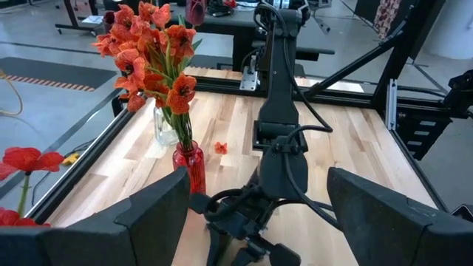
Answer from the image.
Measured only along the gripper's pointing direction, how far away from the fingertips is the red petal at <20, 158>? 3.6cm
I need to line up with the orange-red bloom at <181, 94>. How far sideways? 5.9cm to the left
Please say if the red vase at <186, 158> is on the left or right of the tool. left
